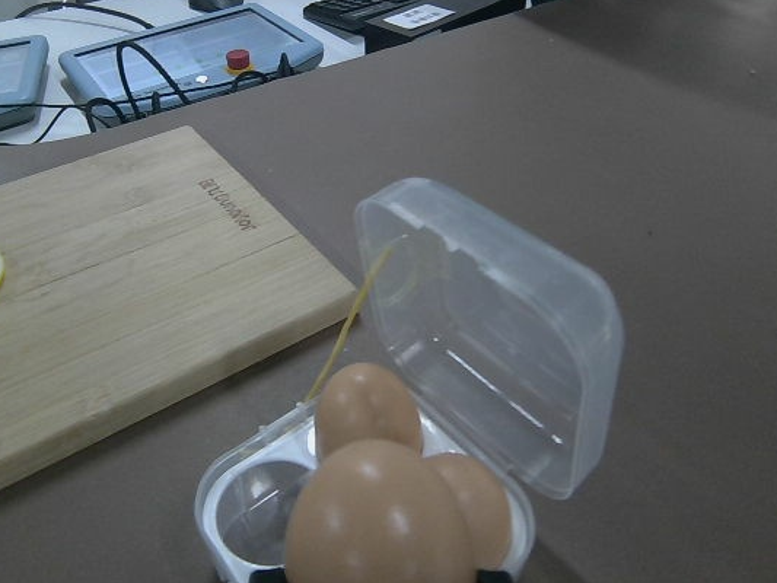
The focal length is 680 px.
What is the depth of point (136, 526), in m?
0.28
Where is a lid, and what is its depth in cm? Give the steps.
Location: (502, 331)
Endpoints: (363, 262), (609, 407)
Apparent span = √((609 - 363)² + (407 - 262)²) = 286 px
Real span ≈ 10.4 cm
Depth = focal length · real span / apparent span = 680 · 10.4 / 286 = 24.7 cm
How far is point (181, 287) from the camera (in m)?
0.38
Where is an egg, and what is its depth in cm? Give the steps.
Location: (376, 519)
Endpoints: (292, 512), (461, 512)
Apparent span = 461 - 292 = 169 px
Real span ≈ 3.8 cm
Depth = focal length · real span / apparent span = 680 · 3.8 / 169 = 15.3 cm
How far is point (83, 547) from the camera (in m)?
0.28
